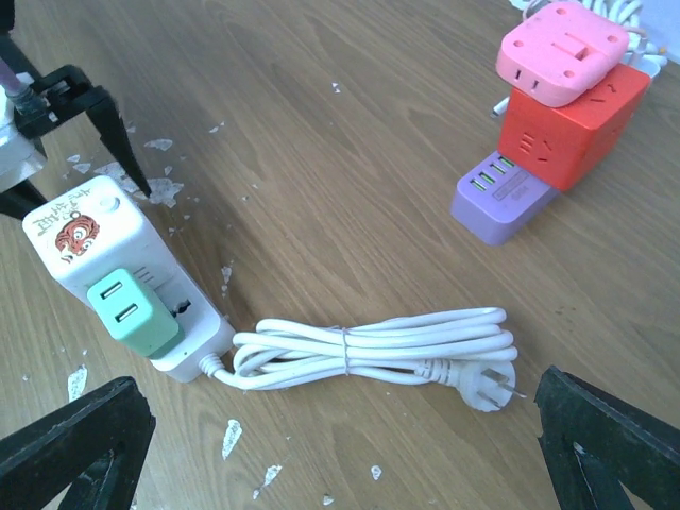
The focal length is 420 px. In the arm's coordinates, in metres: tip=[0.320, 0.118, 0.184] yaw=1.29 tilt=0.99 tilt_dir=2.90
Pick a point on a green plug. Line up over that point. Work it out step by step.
Green plug: pixel (135, 318)
Going straight down, the gripper lands at: (363, 458)
Error right in the picture ≈ -0.117 m
Error up in the picture ≈ 0.063 m
Picture right, in the arm's axes = (cos(yaw), sin(yaw)) = (cos(1.29), sin(1.29)) = (0.277, 0.961)
Picture up, in the arm's axes = (-sin(yaw), cos(yaw)) = (-0.961, 0.277)
Move = error right × picture right + error up × picture up = -0.117 × (0.277, 0.961) + 0.063 × (-0.961, 0.277) = (-0.093, -0.095) m
New position = tip + move = (0.320, 0.118) + (-0.093, -0.095) = (0.227, 0.023) m
Distance to move = √((-0.093)² + (-0.095)²) = 0.133 m
Lined up before moving (within 0.02 m)? 0.133 ≥ 0.02, so no
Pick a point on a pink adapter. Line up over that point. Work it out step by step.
Pink adapter: pixel (563, 50)
Going straight down, the gripper lands at: (363, 458)
Error right in the picture ≈ 0.128 m
Error up in the picture ≈ 0.206 m
Picture right, in the arm's axes = (cos(yaw), sin(yaw)) = (cos(1.29), sin(1.29)) = (0.277, 0.961)
Picture up, in the arm's axes = (-sin(yaw), cos(yaw)) = (-0.961, 0.277)
Move = error right × picture right + error up × picture up = 0.128 × (0.277, 0.961) + 0.206 × (-0.961, 0.277) = (-0.163, 0.180) m
New position = tip + move = (0.320, 0.118) + (-0.163, 0.180) = (0.157, 0.298) m
Distance to move = √((-0.163)² + 0.180²) = 0.243 m
Lined up before moving (within 0.02 m)? 0.243 ≥ 0.02, so no
